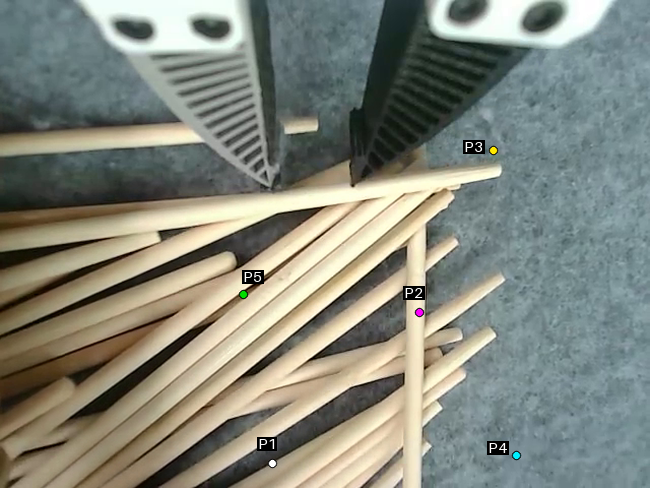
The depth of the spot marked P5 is 0.130 m.
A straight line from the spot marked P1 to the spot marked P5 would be 0.057 m long.
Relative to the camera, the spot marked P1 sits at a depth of 0.146 m.
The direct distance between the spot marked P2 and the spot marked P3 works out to 0.058 m.
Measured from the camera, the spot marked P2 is 0.135 m away.
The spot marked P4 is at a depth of 0.161 m.
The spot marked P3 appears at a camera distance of 0.148 m.
